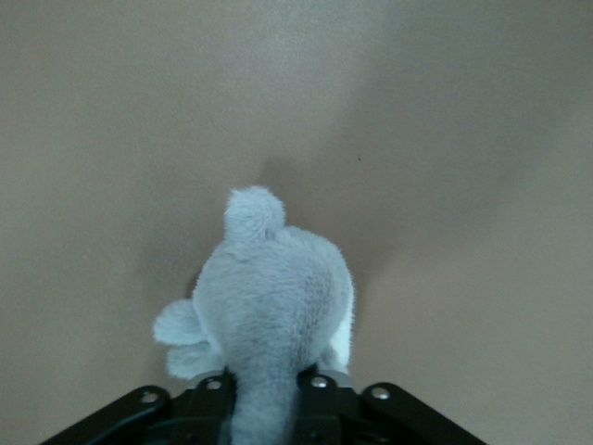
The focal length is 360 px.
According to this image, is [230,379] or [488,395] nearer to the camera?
[230,379]

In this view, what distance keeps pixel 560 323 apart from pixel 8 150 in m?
0.307

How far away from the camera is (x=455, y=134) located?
0.180 meters

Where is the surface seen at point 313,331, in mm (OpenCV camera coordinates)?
(5, 39, 129)

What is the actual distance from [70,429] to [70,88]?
0.485 feet

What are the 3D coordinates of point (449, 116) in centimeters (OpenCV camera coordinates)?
(7.6, -5.4, 17.8)

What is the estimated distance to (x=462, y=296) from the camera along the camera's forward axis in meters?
0.198

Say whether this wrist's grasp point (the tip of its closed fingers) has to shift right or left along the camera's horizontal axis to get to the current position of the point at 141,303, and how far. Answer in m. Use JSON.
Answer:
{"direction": "left", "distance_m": 0.073}

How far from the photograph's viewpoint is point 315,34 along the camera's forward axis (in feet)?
0.553

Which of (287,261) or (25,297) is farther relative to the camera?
(25,297)

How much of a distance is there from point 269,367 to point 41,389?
0.162 meters

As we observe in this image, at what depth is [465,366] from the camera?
20.7cm

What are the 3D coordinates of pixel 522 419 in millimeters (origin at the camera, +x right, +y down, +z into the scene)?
(136, 119, 215)

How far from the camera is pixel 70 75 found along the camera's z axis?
0.168 m

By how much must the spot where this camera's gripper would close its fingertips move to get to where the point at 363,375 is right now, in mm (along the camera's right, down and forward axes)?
(48, 27, 41)

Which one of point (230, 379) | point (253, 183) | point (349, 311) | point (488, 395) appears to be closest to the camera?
point (230, 379)

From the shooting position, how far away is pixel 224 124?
0.574 ft

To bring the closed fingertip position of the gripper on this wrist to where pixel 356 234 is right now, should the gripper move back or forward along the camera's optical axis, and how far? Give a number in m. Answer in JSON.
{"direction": "forward", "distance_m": 0.025}

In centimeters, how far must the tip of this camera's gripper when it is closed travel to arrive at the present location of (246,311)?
4.4

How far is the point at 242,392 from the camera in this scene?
116 millimetres

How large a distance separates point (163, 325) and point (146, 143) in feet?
0.290

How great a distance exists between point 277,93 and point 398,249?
102 millimetres

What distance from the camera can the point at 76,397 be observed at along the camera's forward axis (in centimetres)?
19.9

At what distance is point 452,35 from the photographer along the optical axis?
17.1 centimetres

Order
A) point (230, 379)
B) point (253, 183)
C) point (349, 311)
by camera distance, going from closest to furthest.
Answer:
point (230, 379) < point (349, 311) < point (253, 183)

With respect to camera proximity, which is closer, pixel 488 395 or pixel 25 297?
pixel 25 297

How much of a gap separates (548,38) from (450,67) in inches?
1.92
